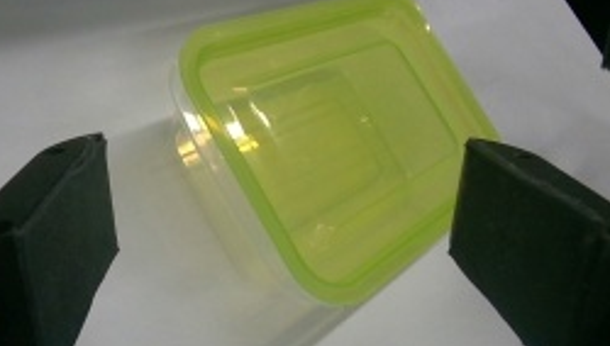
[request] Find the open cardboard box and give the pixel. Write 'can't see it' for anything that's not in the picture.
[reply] can't see it
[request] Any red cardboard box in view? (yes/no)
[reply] No
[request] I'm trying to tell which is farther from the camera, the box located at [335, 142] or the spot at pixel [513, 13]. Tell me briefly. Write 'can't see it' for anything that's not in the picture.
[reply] Farther: the spot at pixel [513, 13]
